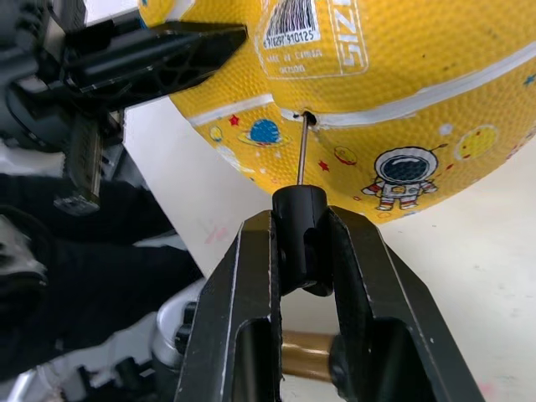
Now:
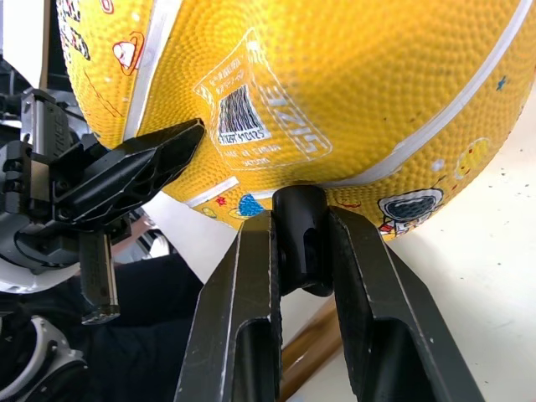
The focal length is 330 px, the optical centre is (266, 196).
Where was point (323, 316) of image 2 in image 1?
hidden
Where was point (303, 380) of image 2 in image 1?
hidden
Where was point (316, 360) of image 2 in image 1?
hidden
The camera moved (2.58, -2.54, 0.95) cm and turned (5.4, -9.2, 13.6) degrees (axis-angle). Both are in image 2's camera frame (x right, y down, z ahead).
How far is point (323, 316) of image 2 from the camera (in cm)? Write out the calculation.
In image 1: hidden, so can't triangulate
Estimated depth ~ 22.3 cm
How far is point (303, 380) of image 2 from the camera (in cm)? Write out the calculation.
In image 1: hidden, so can't triangulate
Estimated depth ~ 24.1 cm
